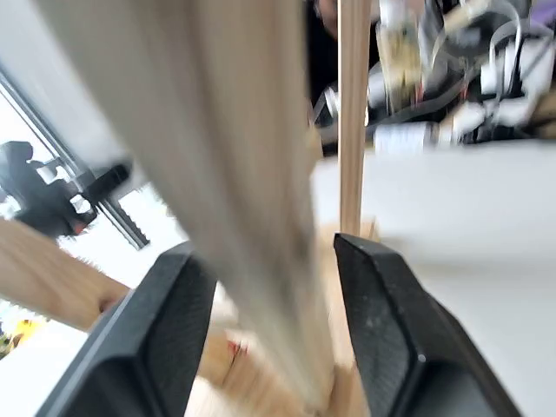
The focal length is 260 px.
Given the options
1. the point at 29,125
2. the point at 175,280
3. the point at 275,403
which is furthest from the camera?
the point at 29,125

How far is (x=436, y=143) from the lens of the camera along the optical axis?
443 mm

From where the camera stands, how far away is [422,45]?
49.7cm

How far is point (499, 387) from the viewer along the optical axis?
0.153ft

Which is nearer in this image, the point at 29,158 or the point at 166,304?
the point at 166,304

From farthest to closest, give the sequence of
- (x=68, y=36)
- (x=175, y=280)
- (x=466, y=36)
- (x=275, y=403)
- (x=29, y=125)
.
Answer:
(x=29, y=125) → (x=466, y=36) → (x=275, y=403) → (x=175, y=280) → (x=68, y=36)

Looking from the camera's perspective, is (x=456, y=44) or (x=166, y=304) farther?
(x=456, y=44)

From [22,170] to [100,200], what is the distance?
0.208 feet

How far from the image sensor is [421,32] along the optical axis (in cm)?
48.3

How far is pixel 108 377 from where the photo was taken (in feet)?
0.171

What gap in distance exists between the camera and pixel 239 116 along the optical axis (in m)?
0.056

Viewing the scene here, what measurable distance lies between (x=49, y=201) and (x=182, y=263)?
0.263 metres

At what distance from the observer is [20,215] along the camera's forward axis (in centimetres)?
23.3

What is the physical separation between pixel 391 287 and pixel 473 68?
0.646 m

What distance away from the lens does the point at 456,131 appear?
42.9 centimetres

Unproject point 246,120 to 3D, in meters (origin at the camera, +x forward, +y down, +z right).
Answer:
(0.058, -0.023, -0.007)

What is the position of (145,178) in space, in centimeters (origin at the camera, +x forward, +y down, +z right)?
(6.1, -1.1, -3.1)

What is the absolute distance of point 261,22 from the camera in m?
0.051

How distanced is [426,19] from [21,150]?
0.626 metres

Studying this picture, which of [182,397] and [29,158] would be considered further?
[29,158]

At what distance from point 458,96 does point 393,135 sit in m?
0.161

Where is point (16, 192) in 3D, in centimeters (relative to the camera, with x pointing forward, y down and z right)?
(23.1, -2.8, -23.2)

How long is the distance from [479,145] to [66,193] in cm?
53.9
